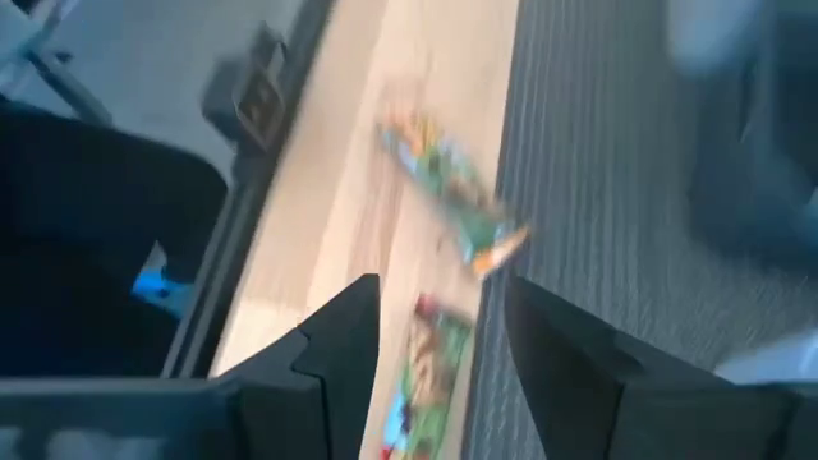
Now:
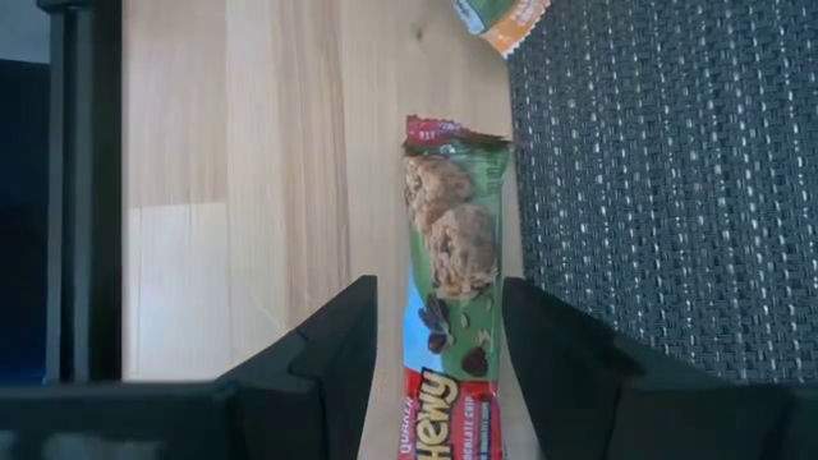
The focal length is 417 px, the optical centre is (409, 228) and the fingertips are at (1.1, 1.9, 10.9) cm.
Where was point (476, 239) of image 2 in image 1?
[441, 375]
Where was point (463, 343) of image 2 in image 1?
[420, 433]
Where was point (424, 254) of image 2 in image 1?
[410, 377]
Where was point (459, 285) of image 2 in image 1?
[426, 397]
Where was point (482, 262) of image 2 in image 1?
[442, 387]
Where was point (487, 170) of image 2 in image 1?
[456, 338]
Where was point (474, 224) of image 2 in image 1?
[443, 366]
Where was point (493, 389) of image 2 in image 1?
out of view
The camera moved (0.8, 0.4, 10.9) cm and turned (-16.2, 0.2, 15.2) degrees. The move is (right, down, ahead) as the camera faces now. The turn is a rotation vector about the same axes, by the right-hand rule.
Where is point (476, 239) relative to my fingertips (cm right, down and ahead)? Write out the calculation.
In image 1: (441, 375)
Lens distortion: small, but the shift is too small to rely on once the turn is undone
Estimated depth ≈ 12.1 cm
Right of the camera = (x - centre x) × depth / focal length = (476 - 409) × 12.1 / 417 = 1.9 cm
Down from the camera = (y - centre y) × depth / focal length = (239 - 228) × 12.1 / 417 = 0.3 cm
Offset = (right, down, depth) - fingertips = (1.9, 0.3, 12.1) - (1.1, 1.9, 10.9) = (0.8, -1.6, 1.2) cm
Would closing now pinch that exact spot? no
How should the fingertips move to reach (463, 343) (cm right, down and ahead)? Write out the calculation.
In image 1: (420, 433)
Lens distortion: small
Corrected for the turn = (420, 433) rotated by (16.2, -0.2, -15.2) degrees = (452, 294)
Parallax in y = 294 - 343 = -49 px
Pixels from centre = 294 - 228 = 66 px
Depth = (focal length × move down - pixels from centre × move ahead) / parallax = (417 × 0.4 - 66 × 10.9) / (-49) = (166.8 - 719.4) / (-49) = -552.6 / (-49) = 11.3 cm
Right of the camera = (x - centre x) × depth / focal length = (463 - 409) × 11.3 / 417 = 1.5 cm
Down from the camera = (y - centre y) × depth / focal length = (343 - 228) × 11.3 / 417 = 3.1 cm
Offset = (right, down, depth) - fingertips = (1.5, 3.1, 11.3) - (1.1, 1.9, 10.9) = (0.4, 1.2, 0.4) cm
Would closing now pinch that exact spot? maybe
